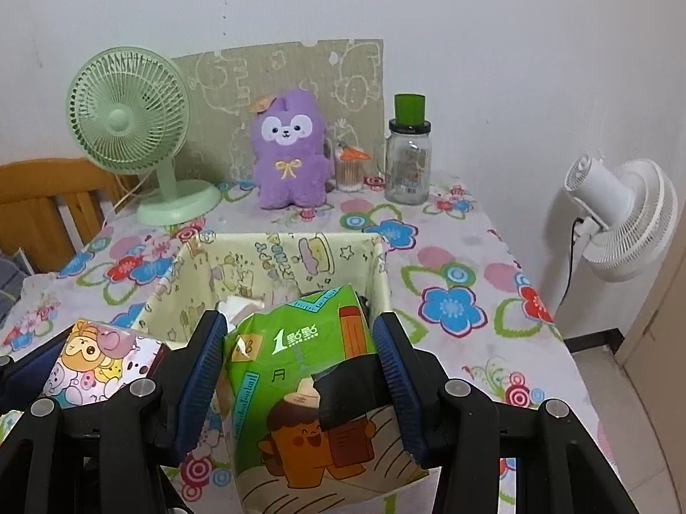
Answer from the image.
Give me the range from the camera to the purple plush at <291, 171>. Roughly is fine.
Somewhere near 584 millimeters.

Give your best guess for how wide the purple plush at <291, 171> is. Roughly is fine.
About 122 millimeters.

